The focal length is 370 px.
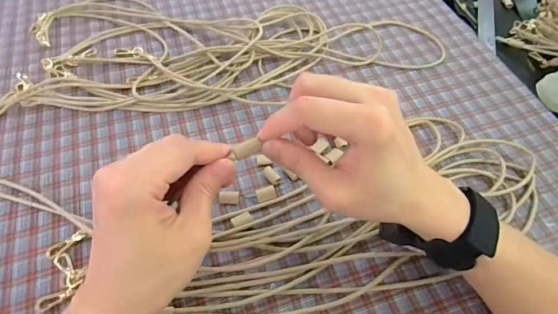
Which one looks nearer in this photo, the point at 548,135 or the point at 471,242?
the point at 471,242

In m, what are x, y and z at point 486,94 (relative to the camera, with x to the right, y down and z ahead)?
(0.270, -0.082, 0.485)

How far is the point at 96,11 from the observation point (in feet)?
1.90

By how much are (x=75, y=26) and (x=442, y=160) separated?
55.1 cm

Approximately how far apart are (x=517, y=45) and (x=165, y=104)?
0.54 m

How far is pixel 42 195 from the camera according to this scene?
0.39m

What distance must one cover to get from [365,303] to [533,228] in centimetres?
19.2

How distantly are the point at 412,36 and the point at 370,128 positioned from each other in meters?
0.38

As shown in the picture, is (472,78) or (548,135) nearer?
(548,135)

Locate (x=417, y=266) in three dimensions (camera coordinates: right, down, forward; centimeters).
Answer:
(13.2, 10.4, 35.5)

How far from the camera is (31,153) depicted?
1.403 feet

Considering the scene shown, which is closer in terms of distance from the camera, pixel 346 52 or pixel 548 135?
pixel 548 135

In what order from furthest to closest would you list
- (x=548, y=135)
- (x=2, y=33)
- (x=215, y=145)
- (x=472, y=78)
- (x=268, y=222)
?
(x=2, y=33) → (x=472, y=78) → (x=548, y=135) → (x=268, y=222) → (x=215, y=145)

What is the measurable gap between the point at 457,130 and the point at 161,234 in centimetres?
36.7

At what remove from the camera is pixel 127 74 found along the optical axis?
504 millimetres

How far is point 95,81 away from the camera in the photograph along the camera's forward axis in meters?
0.49

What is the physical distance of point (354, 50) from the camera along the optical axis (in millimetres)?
533

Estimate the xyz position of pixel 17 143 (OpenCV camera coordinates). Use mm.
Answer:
(-308, -16, 437)

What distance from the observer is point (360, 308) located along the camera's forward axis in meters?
0.33

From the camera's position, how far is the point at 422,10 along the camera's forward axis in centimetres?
58.6

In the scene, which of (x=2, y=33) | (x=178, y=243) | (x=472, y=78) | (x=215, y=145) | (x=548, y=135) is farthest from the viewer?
(x=2, y=33)

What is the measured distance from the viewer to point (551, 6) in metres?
0.62

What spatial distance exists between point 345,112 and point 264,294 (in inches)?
7.63
